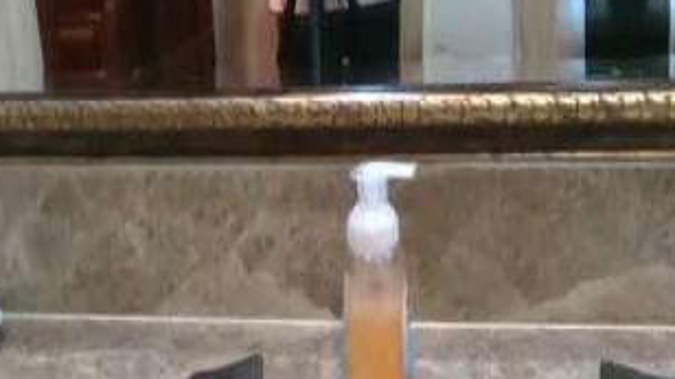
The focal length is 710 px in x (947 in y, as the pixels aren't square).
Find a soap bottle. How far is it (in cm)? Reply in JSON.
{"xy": [375, 279], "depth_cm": 54.7}
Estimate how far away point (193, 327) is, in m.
0.69
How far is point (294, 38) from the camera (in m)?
1.73
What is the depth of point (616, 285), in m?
0.64
